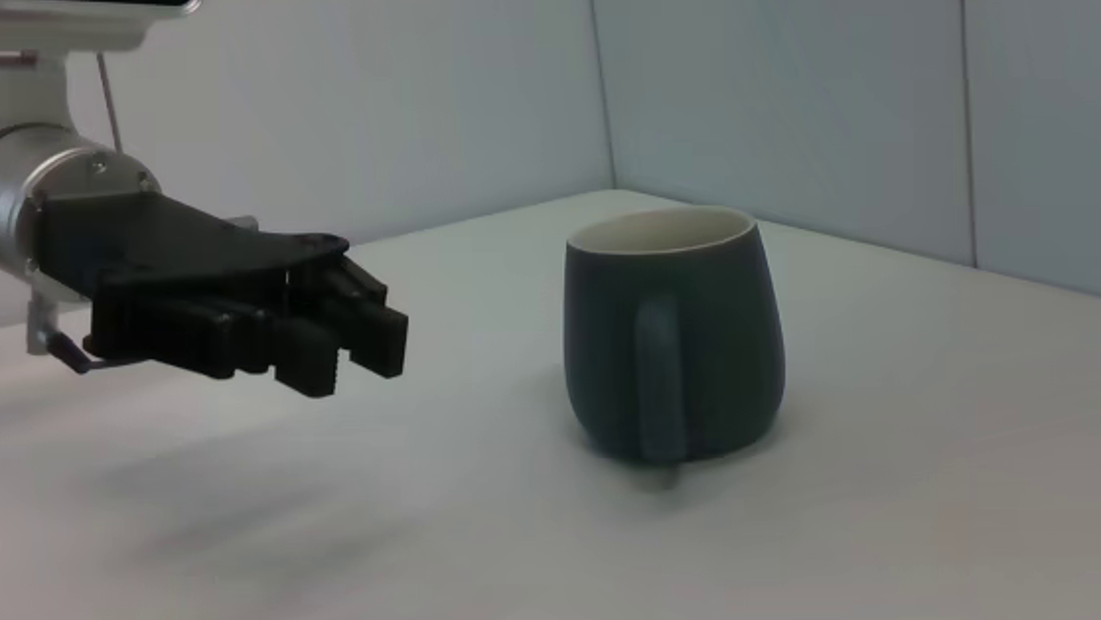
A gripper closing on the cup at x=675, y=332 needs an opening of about 9.1 centimeters.
